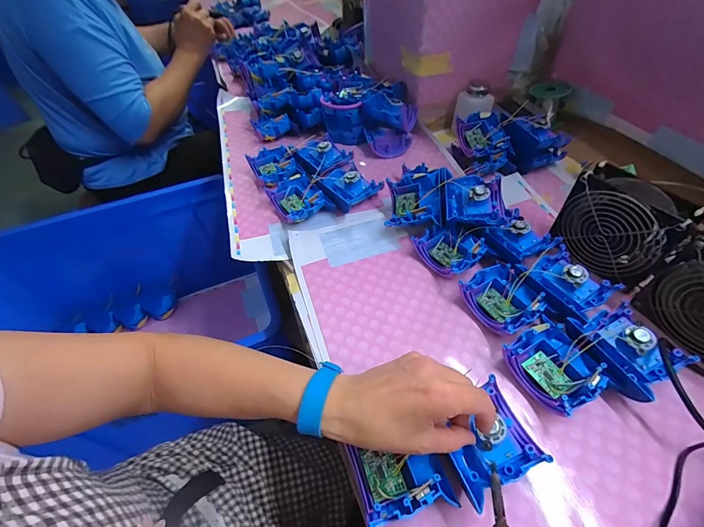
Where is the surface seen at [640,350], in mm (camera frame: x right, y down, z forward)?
(291, 88, 337)

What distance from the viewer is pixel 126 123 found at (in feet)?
2.39

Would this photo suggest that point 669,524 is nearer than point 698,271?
Yes

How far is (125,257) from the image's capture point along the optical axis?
84.0 centimetres

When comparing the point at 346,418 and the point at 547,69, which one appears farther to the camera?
the point at 547,69

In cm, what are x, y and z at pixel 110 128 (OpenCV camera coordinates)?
(-53.4, -29.8, 74.2)

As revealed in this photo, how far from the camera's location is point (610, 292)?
394mm

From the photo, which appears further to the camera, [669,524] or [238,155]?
[238,155]

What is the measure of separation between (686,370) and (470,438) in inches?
10.93

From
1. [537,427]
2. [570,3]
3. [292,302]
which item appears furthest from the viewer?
[570,3]

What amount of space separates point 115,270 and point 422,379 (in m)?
0.89

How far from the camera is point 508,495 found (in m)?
0.29

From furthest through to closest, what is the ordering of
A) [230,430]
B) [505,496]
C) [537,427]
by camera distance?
1. [230,430]
2. [537,427]
3. [505,496]

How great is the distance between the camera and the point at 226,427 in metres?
0.52

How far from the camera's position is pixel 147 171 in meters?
0.89

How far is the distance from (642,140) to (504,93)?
258mm

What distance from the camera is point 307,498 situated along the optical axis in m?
0.49

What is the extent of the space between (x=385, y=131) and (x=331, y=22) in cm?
82.1

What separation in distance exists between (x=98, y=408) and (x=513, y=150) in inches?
24.81

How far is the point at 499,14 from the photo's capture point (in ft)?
1.88

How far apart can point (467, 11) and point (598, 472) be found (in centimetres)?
65.6

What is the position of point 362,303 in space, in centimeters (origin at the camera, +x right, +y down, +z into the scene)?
(1.3, 5.2, 43.5)

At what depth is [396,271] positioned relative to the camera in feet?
1.53
